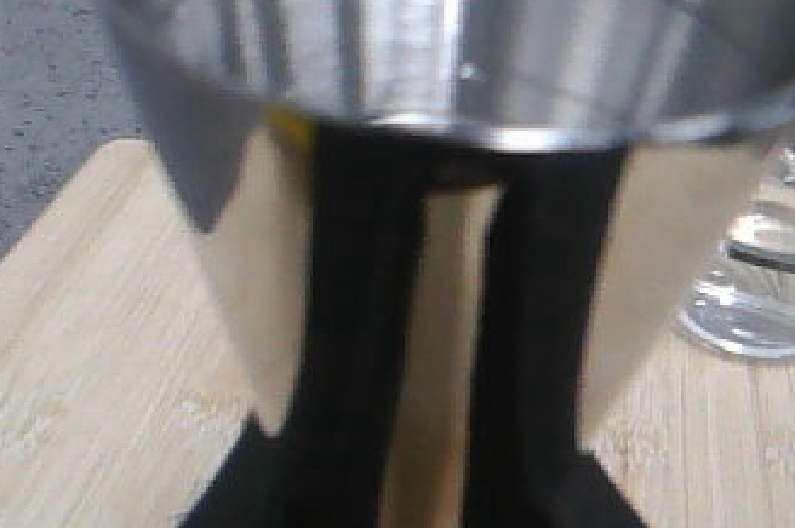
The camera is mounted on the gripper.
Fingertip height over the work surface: 10.5 cm.
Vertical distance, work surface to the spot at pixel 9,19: 0.0 cm.
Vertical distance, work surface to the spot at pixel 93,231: 1.8 cm.
